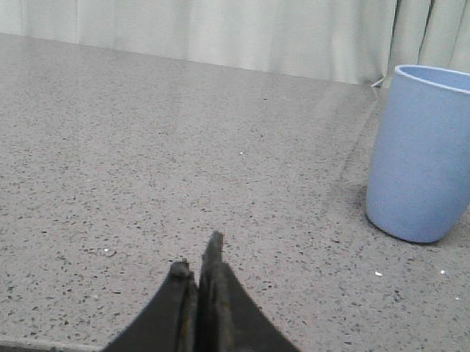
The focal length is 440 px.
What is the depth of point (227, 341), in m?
0.078
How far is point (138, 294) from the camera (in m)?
0.217
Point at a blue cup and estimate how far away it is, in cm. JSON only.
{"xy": [429, 171], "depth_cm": 26.9}
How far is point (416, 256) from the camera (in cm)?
28.6
